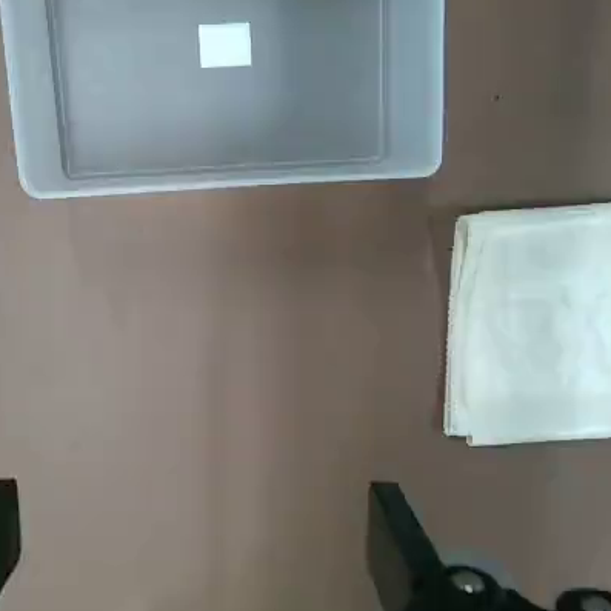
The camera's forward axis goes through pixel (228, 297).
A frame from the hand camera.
[request] Where is the small white label located with respect to the camera? Answer as x, y, z in cm, with axes x forward, y left, z up.
[reply] 53.1, 0.4, 22.7
